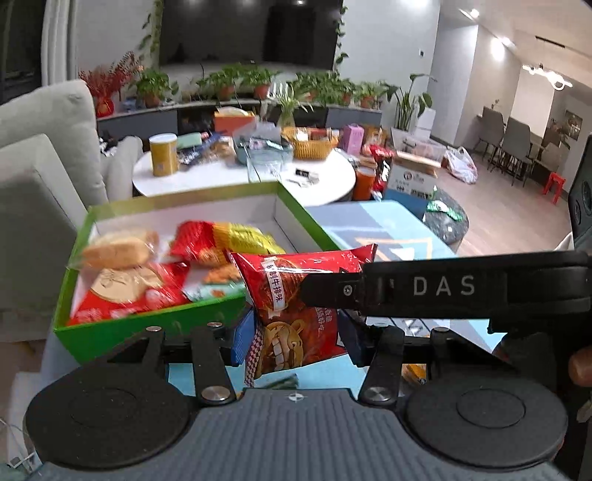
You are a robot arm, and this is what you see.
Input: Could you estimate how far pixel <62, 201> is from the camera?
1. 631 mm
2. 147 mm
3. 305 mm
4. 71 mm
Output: 3
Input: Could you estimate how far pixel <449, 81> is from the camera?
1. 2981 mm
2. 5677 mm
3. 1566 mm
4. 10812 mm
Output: 1
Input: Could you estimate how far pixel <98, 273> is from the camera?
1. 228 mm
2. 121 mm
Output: 1
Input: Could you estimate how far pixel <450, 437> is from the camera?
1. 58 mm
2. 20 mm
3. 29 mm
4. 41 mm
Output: 4
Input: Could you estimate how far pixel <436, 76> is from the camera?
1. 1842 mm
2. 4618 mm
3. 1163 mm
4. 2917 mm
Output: 4
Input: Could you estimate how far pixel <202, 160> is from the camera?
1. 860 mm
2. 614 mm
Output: 1
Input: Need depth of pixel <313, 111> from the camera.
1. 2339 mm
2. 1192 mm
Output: 1
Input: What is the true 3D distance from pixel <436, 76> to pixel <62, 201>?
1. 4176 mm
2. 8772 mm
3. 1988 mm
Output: 1
